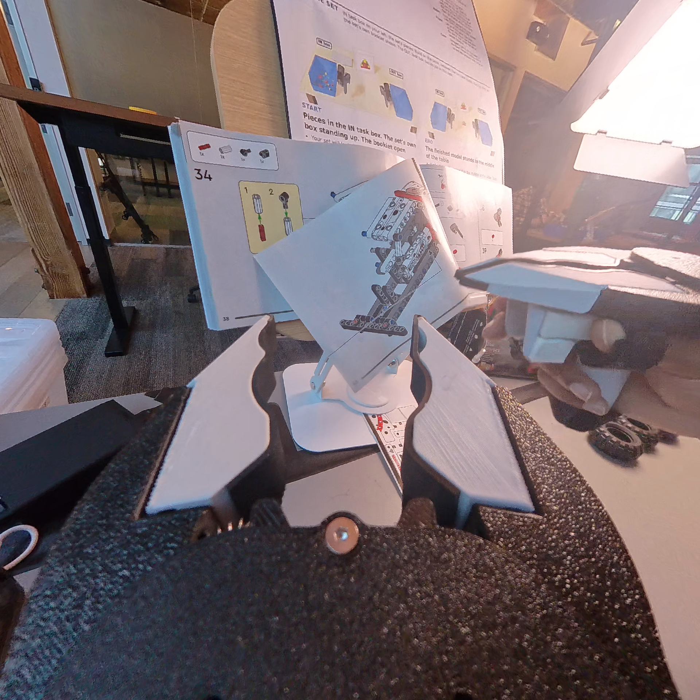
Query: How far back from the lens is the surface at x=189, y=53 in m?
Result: 2.480 m.
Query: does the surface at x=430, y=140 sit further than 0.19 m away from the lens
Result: Yes.
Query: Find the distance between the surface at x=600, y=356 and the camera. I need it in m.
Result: 0.162 m.
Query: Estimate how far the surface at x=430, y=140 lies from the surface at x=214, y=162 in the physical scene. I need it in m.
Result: 0.215 m.
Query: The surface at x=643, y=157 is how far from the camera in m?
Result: 0.477 m.
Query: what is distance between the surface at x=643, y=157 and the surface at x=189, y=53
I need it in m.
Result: 3.488 m.
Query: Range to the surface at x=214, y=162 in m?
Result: 0.186 m.
